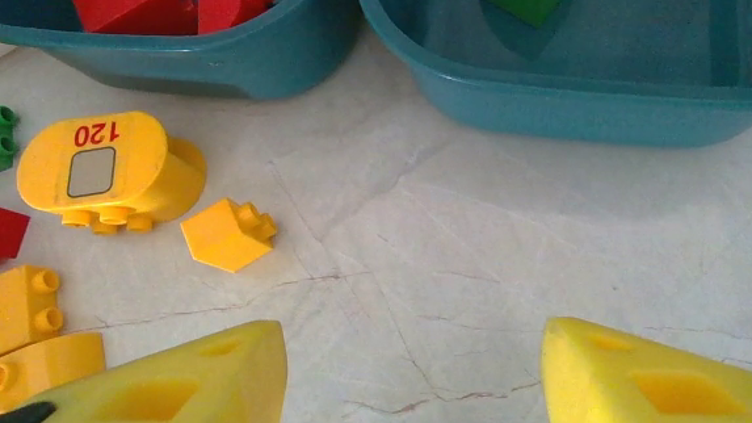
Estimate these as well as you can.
Query: Camera-to-yellow brick @ (101, 170) range? Reply in plain English.
Result: The distance from the camera to the yellow brick @ (101, 170) is 7.7 inches.
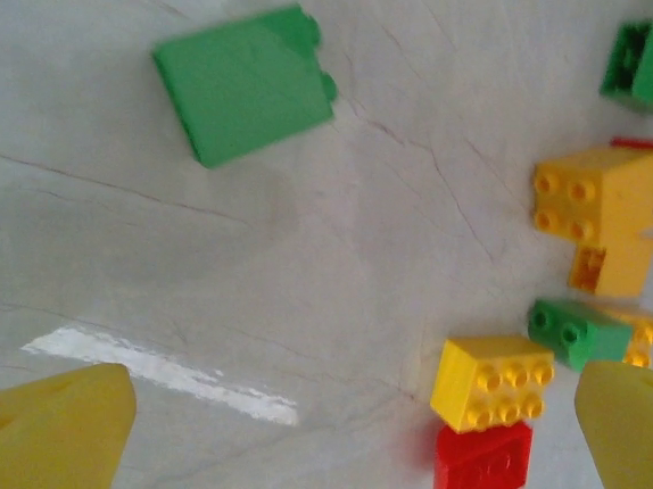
Query: Camera-to-green sloped brick @ (244, 85) range? Reply in plain English.
Result: The distance from the camera to the green sloped brick @ (244, 85) is 4.4 inches.
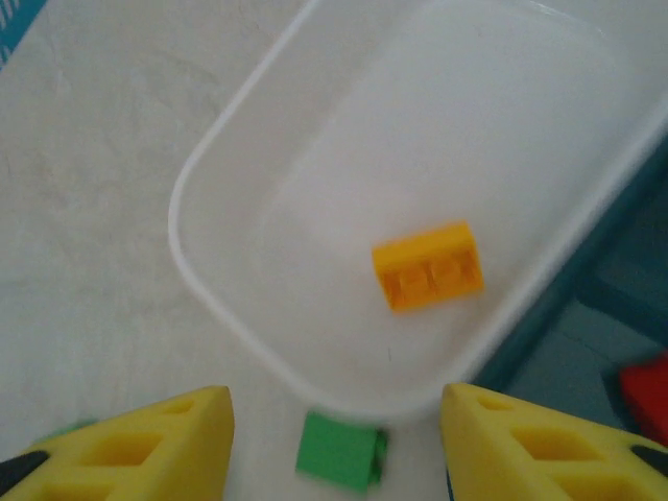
Query: Camera-to-yellow brick @ (428, 267) range? Reply in plain English.
Result: The distance from the camera to the yellow brick @ (428, 267) is 7.8 inches.
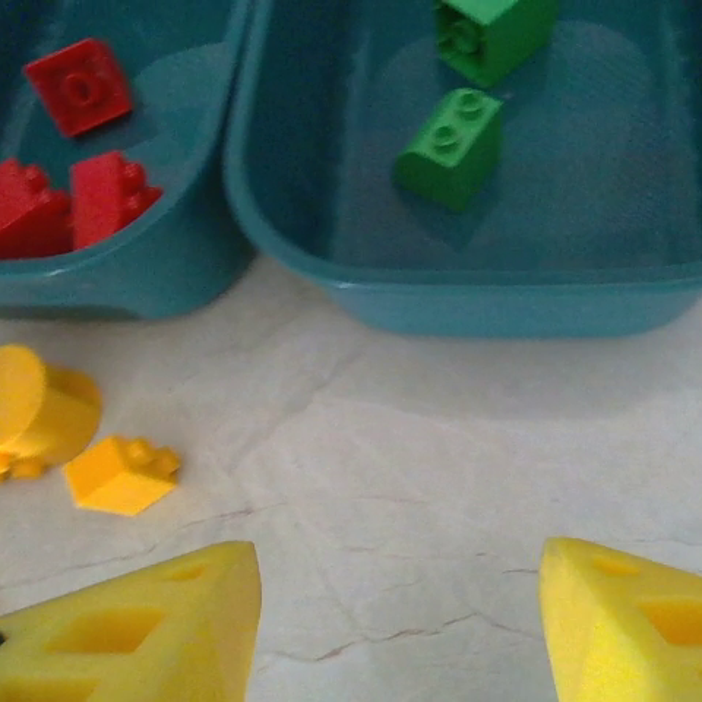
Query: Camera-to-small orange brick @ (122, 471) range? Reply in plain English.
Result: The distance from the camera to the small orange brick @ (122, 471) is 7.0 inches.
